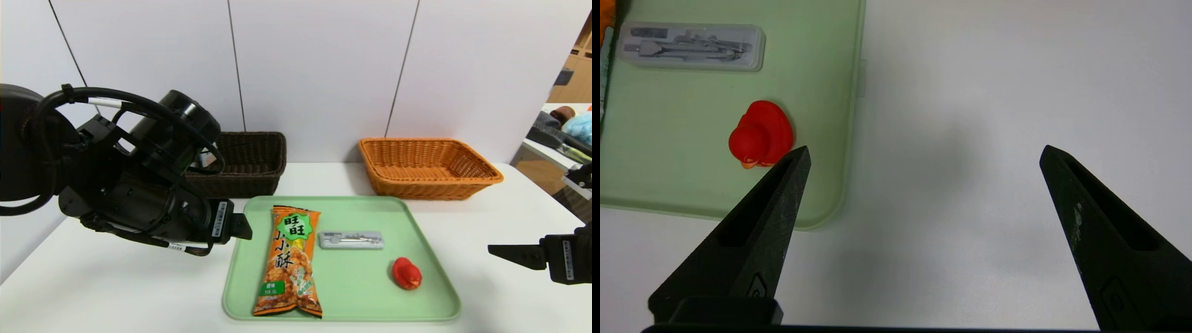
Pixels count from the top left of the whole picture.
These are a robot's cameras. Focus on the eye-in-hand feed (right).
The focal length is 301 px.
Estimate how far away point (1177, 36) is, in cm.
21.4
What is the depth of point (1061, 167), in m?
0.101
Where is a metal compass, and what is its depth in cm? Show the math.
Position in the image: (689, 47)
Opposite edges: (687, 58), (688, 33)
Apparent size = √((688 − 687)² + (58 − 33)²) = 25 px
True size ≈ 2.1 cm
Depth = focal length × true size ÷ apparent size = 301 × 2.1 ÷ 25 = 25.3 cm
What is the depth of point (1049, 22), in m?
0.226
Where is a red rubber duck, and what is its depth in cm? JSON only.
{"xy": [761, 134], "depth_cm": 21.4}
